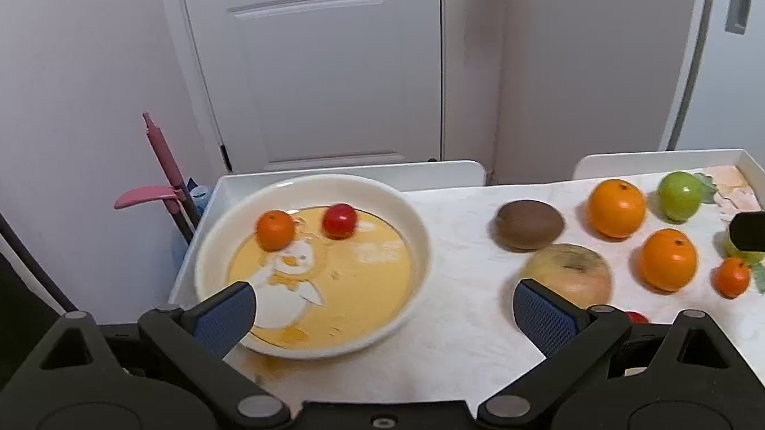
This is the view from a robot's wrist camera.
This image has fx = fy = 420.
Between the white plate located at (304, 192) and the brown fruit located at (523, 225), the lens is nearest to the brown fruit.
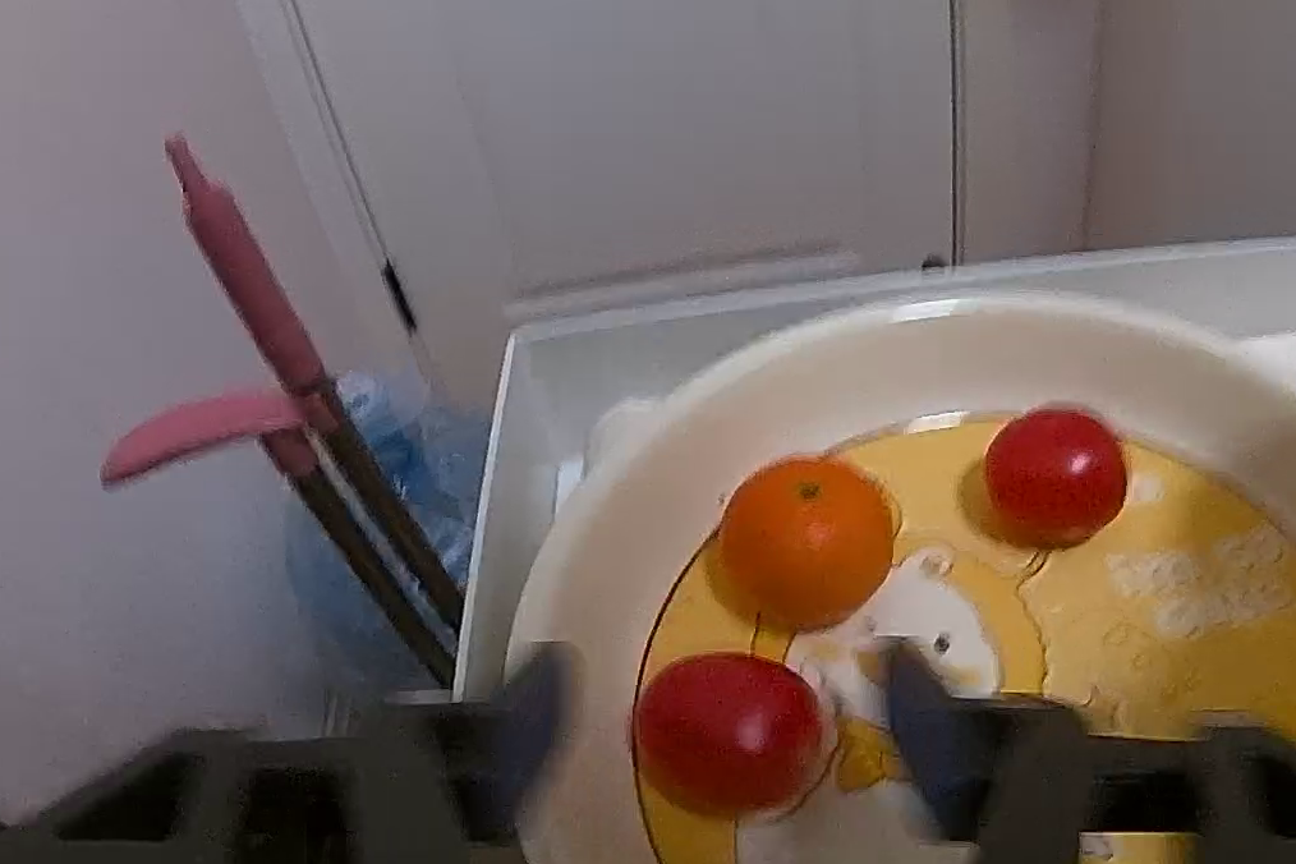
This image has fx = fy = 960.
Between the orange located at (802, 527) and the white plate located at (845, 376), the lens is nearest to the orange.
